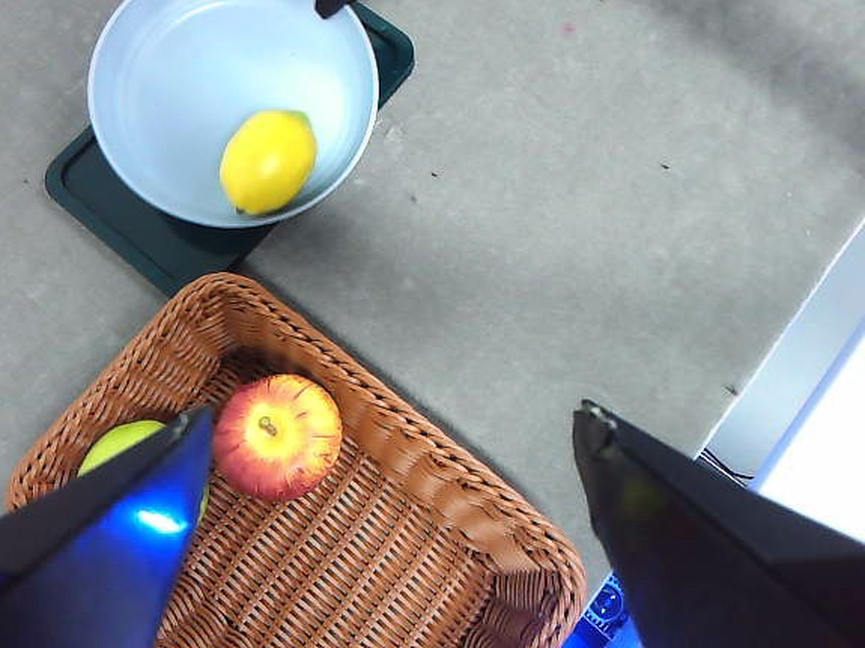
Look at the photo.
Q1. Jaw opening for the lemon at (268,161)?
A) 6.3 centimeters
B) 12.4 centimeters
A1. A) 6.3 centimeters

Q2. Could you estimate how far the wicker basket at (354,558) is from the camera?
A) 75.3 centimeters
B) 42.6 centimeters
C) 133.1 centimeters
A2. B) 42.6 centimeters

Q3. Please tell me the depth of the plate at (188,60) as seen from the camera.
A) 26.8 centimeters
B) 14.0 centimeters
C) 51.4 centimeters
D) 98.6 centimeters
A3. C) 51.4 centimeters

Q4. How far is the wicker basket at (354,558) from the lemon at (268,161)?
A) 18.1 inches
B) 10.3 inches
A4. B) 10.3 inches

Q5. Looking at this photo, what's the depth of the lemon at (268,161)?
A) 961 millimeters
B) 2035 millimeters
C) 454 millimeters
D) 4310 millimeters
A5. C) 454 millimeters

